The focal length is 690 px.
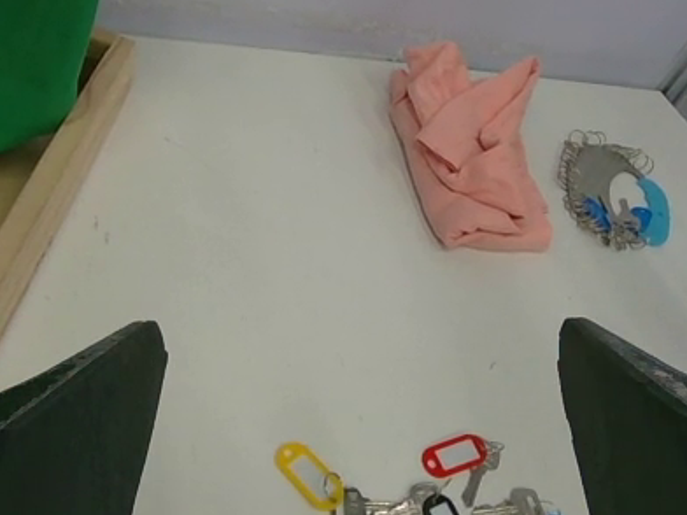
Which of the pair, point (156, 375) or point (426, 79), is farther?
point (426, 79)

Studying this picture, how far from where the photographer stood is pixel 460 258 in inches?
22.99

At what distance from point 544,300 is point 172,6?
44.5 cm

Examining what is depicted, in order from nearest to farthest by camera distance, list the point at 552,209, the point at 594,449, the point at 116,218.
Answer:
the point at 594,449
the point at 116,218
the point at 552,209

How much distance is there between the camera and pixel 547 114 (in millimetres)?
791

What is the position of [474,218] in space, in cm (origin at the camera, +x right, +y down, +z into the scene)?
(11.1, -3.4, 57.7)

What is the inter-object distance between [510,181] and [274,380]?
0.274 m

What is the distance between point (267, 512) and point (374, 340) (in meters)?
0.150

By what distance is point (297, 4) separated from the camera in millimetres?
700

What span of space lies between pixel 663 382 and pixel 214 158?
501 millimetres

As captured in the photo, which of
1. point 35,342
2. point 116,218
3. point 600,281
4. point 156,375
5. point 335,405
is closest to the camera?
point 156,375

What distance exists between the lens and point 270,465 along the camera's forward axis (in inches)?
16.21

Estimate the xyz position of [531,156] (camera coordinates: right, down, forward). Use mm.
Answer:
(202, -108, 723)

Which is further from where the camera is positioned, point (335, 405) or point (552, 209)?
point (552, 209)

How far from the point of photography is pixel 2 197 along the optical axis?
46.9 cm

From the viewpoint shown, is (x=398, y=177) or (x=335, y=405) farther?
(x=398, y=177)

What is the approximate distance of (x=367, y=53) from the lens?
2.508ft

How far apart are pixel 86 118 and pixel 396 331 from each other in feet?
0.880

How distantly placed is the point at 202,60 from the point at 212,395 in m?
0.354

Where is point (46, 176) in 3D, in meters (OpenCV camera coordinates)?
(-0.188, -0.052, 0.437)

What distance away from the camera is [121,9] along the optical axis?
64.4 centimetres

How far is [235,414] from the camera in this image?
1.398ft

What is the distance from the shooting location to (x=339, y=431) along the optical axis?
0.441m
